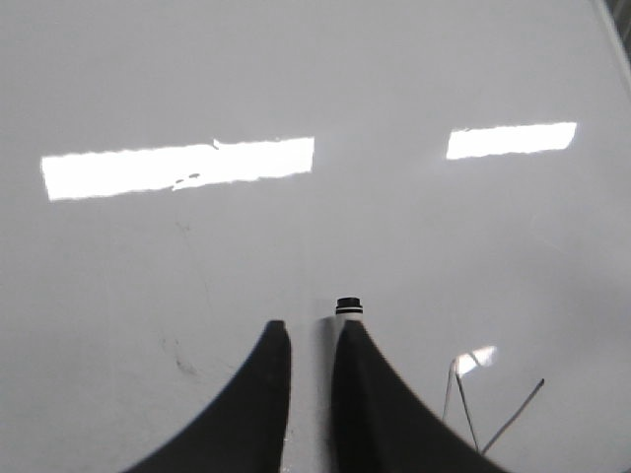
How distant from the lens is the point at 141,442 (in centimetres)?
22.4

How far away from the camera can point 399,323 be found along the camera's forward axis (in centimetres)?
29.8

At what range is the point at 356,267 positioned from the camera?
0.967ft

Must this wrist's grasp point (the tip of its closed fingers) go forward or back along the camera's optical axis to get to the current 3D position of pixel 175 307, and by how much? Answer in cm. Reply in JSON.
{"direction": "forward", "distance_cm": 12.9}

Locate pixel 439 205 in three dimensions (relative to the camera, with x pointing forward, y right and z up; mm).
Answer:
(333, 84, 8)

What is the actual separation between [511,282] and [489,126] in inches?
4.65

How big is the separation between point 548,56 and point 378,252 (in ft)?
0.838

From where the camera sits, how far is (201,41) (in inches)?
11.34

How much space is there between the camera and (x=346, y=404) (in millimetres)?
93

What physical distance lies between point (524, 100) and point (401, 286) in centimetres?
20.0

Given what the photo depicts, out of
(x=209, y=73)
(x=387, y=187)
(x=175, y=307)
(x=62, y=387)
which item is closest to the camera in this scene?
(x=62, y=387)

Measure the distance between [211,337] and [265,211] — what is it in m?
0.075

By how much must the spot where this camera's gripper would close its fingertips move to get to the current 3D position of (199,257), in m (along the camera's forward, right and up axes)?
(0.140, -0.061, 0.011)

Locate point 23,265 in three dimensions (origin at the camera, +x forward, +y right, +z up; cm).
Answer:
(22.3, -13.3, -2.2)

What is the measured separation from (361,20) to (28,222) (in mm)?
246

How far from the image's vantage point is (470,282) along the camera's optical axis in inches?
12.92

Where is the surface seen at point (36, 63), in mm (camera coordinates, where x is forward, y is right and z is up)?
(247, -141, 77)

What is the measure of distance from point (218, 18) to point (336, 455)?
0.260 meters

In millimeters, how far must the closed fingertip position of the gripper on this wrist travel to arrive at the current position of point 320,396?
163

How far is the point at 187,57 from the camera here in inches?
11.11

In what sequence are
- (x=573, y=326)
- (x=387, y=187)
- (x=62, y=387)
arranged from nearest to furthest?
(x=62, y=387) → (x=387, y=187) → (x=573, y=326)

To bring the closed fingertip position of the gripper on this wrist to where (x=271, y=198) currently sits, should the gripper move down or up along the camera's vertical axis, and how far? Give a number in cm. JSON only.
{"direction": "up", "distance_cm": 4.4}

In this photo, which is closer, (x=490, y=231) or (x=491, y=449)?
(x=491, y=449)

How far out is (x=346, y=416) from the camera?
0.304 ft

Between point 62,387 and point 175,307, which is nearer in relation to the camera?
point 62,387

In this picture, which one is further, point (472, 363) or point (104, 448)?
point (472, 363)

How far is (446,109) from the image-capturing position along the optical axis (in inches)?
14.07
